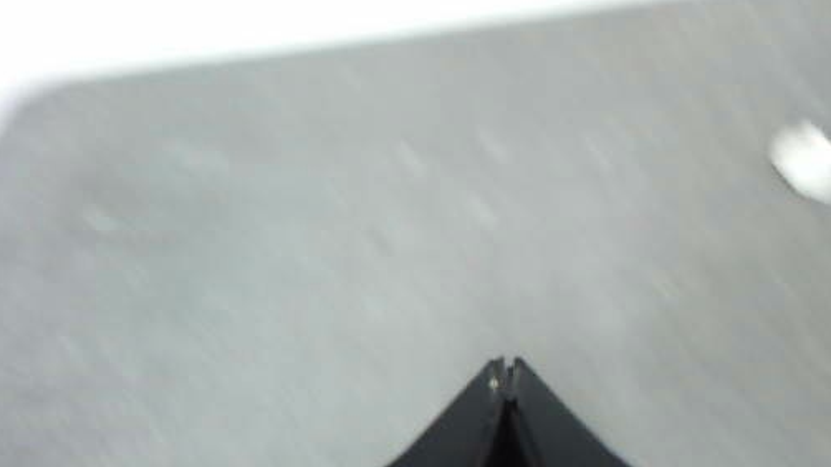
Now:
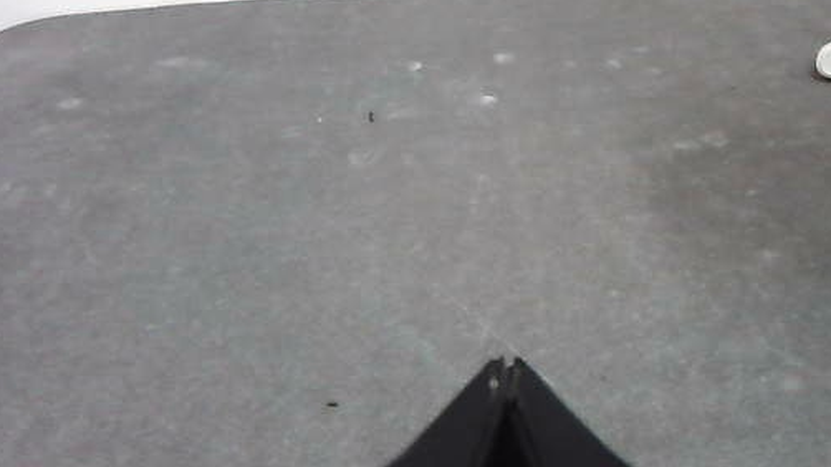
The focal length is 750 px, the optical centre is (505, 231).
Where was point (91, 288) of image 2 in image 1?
[162, 464]
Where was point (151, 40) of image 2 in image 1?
[161, 123]
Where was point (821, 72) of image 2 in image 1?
[783, 173]
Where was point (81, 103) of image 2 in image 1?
[112, 219]
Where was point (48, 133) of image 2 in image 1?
[90, 263]
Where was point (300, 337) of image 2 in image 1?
out of view
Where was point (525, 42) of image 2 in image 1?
[512, 123]
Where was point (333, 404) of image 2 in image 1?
out of view
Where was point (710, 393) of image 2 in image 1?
out of view
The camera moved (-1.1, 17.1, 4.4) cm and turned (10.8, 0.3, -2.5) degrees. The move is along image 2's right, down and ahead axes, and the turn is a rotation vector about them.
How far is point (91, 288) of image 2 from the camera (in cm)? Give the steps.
In image 1: (162, 464)
Lens distortion: small
With the camera's turn undone = (162, 464) rotated by (-10.8, -0.3, 2.5) degrees = (116, 614)
Disparity in y = 614 - 288 = 326 px
Pixels from centre = 614 - 231 = 383 px
Depth = (focal length * move down - pixels from centre * move ahead) / disparity = (750 * 17.1 - 383 * 4.4) / 326 = (12825 - 1685.2) / 326 = 11139.8 / 326 = 34.2 cm
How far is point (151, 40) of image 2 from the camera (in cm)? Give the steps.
In image 1: (161, 123)
Lens distortion: small
With the camera's turn undone = (161, 123) rotated by (-10.8, -0.3, 2.5) degrees = (162, 250)
Disparity in y = 250 - 40 = 210 px
Pixels from centre = 250 - 231 = 19 px
Depth = (focal length * move down - pixels from centre * move ahead) / disparity = (750 * 17.1 - 19 * 4.4) / 210 = (12825 - 83.6) / 210 = 12741.4 / 210 = 60.7 cm
